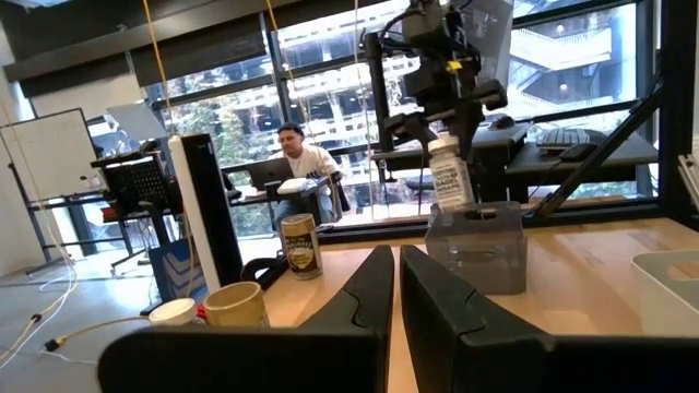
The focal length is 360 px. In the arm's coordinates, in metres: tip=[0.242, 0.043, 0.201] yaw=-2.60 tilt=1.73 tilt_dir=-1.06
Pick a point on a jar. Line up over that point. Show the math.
Jar: at (448, 174)
Spot straight below the gripper: below the image
Error right in the image: about 0.118 m
Error up in the image: about 0.400 m
Image right, in the arm's axes = (cos(yaw), sin(yaw)) = (cos(-2.60), sin(-2.60)) = (-0.857, -0.516)
Image up, in the arm's axes = (-sin(yaw), cos(yaw)) = (0.516, -0.857)
Move = error right * image right + error up * image up = 0.118 * (-0.857, -0.516) + 0.400 * (0.516, -0.857) = (0.105, -0.404) m
New position = tip + move = (0.242, 0.043) + (0.105, -0.404) = (0.347, -0.361) m
Distance to move = sqrt(0.105^2 + (-0.404)^2) = 0.417 m
Lined up already (within 0.02 m)? 0.417 >= 0.02, so no
